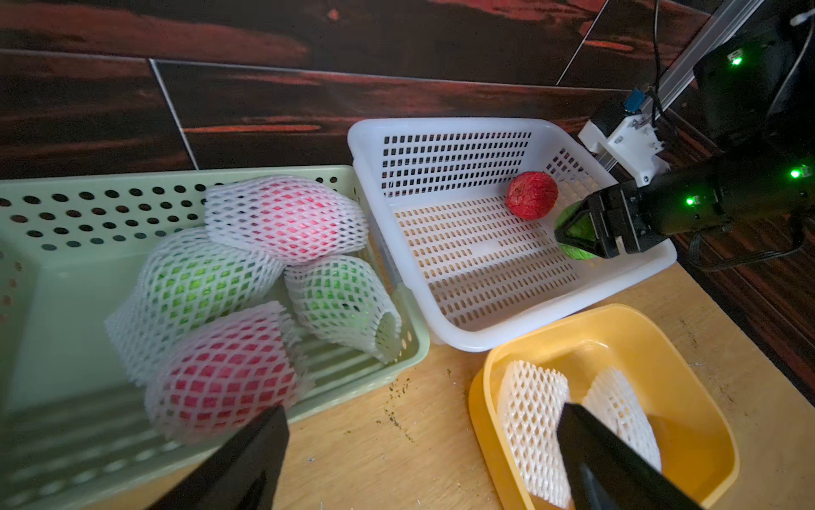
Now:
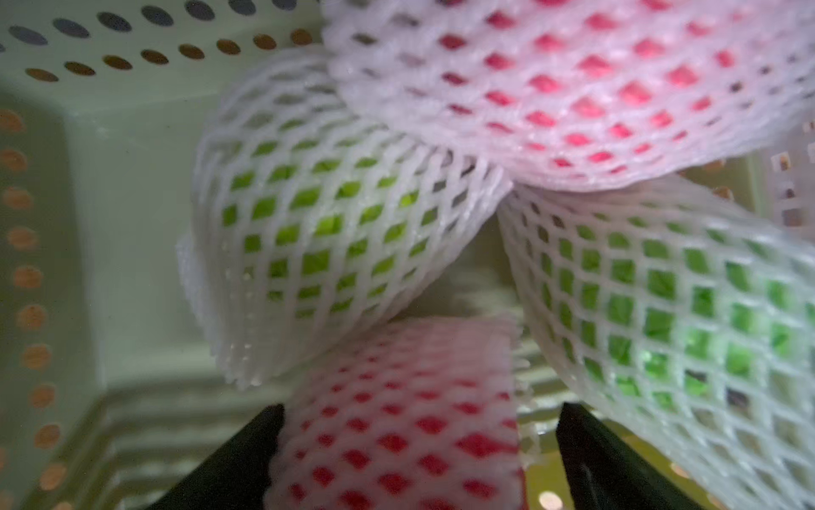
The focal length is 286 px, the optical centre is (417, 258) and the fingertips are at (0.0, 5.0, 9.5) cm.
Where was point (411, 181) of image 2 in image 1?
[239, 263]
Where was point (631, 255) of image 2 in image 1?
[320, 276]
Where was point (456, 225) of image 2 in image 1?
[259, 277]
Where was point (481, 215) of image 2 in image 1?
[272, 275]
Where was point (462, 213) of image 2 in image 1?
[260, 273]
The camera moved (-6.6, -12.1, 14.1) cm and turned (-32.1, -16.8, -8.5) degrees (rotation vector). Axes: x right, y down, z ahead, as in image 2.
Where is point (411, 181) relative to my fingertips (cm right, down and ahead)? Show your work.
In image 1: (239, 263)
Lens distortion: small
Corrected for the turn = (239, 263) rotated by (32.1, 16.8, 8.5) degrees = (334, 73)
Shift in y = 73 - 181 = -108 px
Pixels from centre = 73 - 258 = -185 px
Depth = (focal length * move down - pixels from centre * move ahead) / shift = (286 * (-12.1) - (-185) * 14.1) / (-108) = (-3460.6 - (-2608.5)) / (-108) = -852.1 / (-108) = 7.9 cm
Right of the camera = (x - centre x) * depth / focal length = (411 - 417) * 7.9 / 286 = -0.2 cm
Down from the camera = (y - centre y) * depth / focal length = (181 - 258) * 7.9 / 286 = -2.1 cm
From the fingertips = (right, down, depth) - fingertips = (-0.2, -2.1, 7.9) - (0.0, 5.0, 9.5) = (-0.2, -7.1, -1.6) cm
Is that point where the fingertips would close? no
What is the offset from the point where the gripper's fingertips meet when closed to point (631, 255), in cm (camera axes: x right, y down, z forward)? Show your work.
In image 1: (320, 276)
Lens distortion: small
Corrected for the turn = (320, 276) rotated by (32.1, 16.8, 8.5) degrees = (413, 96)
Shift in x = 413 - 631 = -218 px
Pixels from centre = 413 - 417 = -4 px
Depth = (focal length * move right - pixels from centre * move ahead) / shift = (286 * (-6.6) - (-4) * 14.1) / (-218) = (-1887.6 - (-56.4)) / (-218) = -1831.2 / (-218) = 8.4 cm
Right of the camera = (x - centre x) * depth / focal length = (631 - 417) * 8.4 / 286 = 6.3 cm
Down from the camera = (y - centre y) * depth / focal length = (255 - 258) * 8.4 / 286 = -0.1 cm
From the fingertips = (right, down, depth) - fingertips = (6.3, -0.1, 8.4) - (0.0, 5.0, 9.5) = (6.3, -5.1, -1.1) cm
Is that point where the fingertips would close? no
